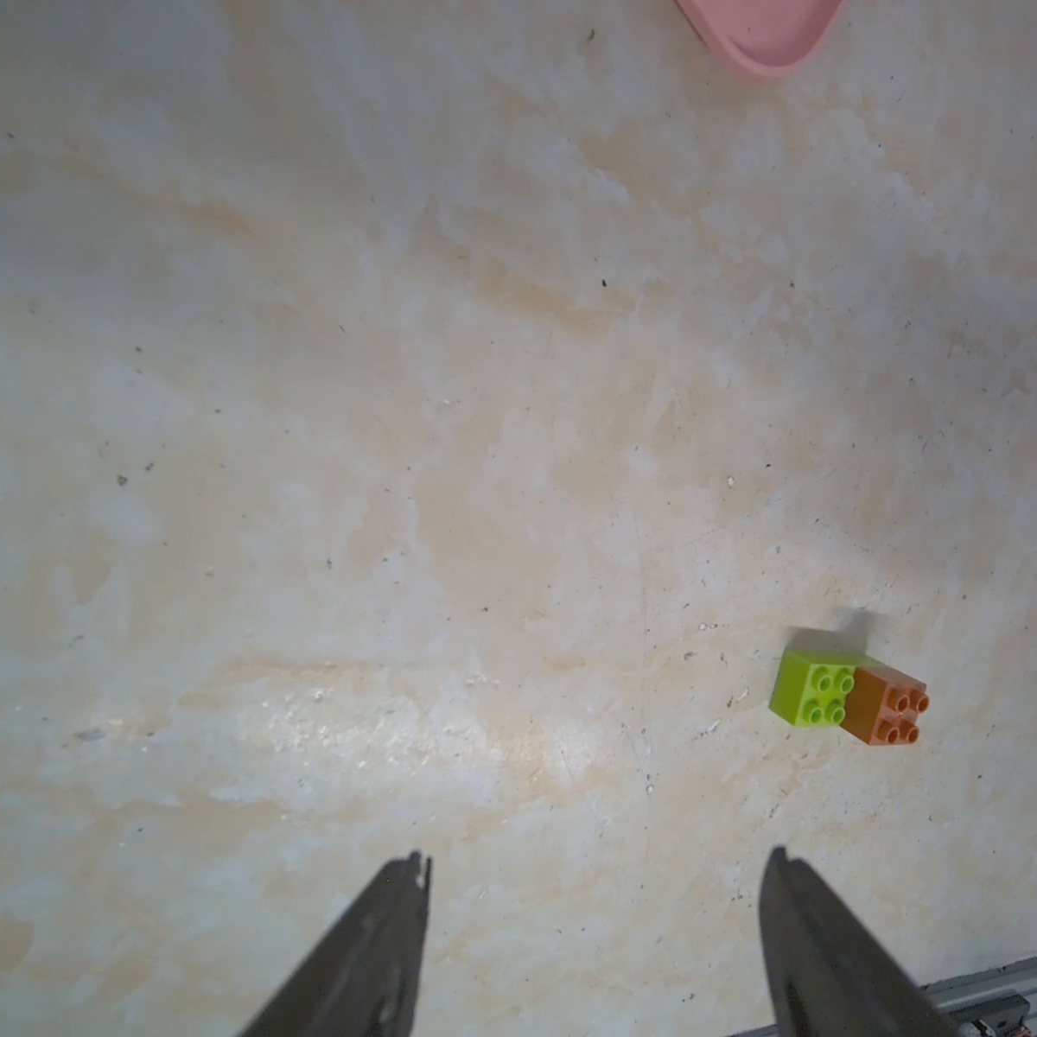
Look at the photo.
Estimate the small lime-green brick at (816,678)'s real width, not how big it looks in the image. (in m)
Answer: The small lime-green brick at (816,678): about 0.035 metres.
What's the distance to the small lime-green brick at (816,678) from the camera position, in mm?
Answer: That's 285 millimetres.
